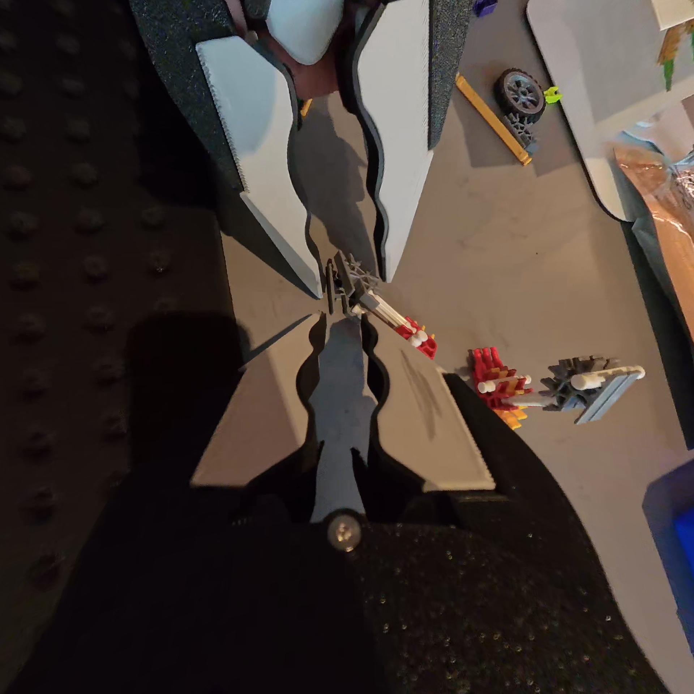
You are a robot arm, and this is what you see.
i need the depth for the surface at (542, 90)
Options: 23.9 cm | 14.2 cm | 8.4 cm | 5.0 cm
23.9 cm

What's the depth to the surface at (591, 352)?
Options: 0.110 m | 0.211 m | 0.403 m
0.211 m

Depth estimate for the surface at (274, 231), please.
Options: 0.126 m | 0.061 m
0.126 m

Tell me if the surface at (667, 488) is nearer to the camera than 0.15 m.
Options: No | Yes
No

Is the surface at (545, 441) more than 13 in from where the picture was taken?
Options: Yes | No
No

